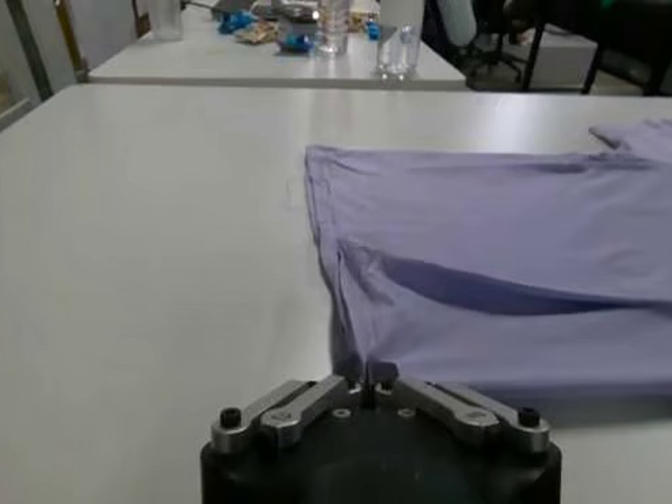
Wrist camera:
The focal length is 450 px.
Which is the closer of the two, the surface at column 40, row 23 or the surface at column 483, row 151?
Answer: The surface at column 483, row 151.
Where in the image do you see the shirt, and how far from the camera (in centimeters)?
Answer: column 556, row 260, 31.5cm
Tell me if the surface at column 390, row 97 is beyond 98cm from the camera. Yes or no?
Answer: No.
